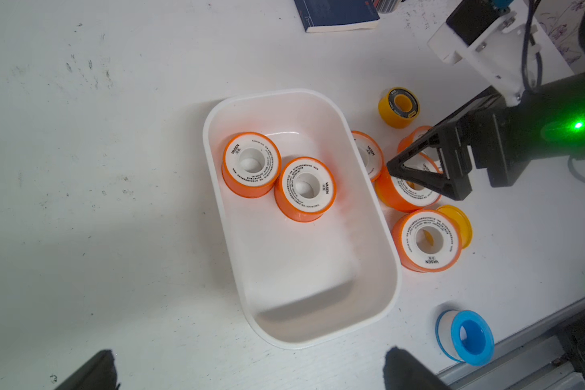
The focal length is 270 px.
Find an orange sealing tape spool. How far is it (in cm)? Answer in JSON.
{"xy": [304, 188], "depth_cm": 34.5}
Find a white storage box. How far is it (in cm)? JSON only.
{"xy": [317, 278], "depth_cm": 31.2}
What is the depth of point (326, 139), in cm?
33.9
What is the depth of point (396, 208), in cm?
34.1
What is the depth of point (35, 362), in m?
0.250
